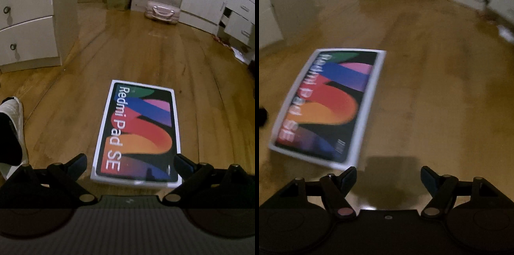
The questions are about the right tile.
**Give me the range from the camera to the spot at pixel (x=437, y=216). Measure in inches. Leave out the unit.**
2.0

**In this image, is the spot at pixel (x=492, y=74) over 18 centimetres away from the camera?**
yes

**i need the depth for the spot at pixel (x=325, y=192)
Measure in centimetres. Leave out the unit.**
7.0

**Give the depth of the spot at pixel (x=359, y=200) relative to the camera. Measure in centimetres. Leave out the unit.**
18.9

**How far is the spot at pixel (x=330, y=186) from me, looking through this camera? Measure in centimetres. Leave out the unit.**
7.8

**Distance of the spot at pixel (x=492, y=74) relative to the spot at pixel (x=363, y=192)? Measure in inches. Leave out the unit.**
17.0

